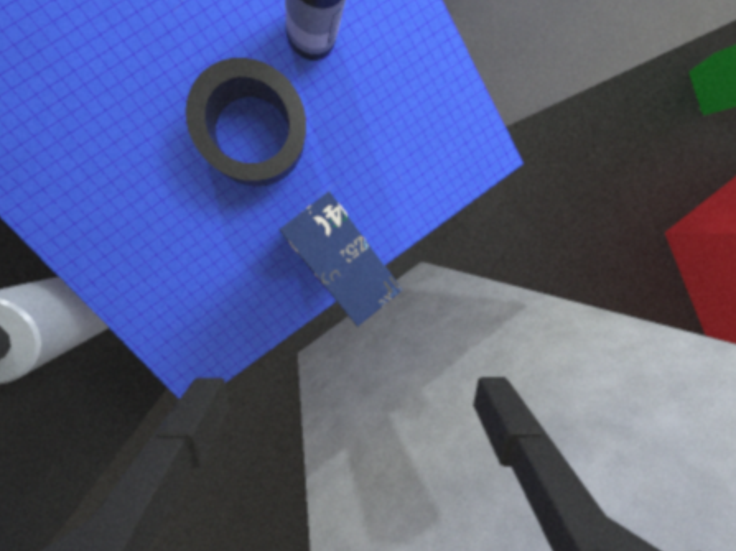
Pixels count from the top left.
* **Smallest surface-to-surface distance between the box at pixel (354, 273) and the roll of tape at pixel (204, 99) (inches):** 1.7
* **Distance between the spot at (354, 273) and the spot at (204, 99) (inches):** 8.8
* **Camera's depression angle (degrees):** 74
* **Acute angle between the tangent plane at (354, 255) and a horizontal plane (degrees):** 0
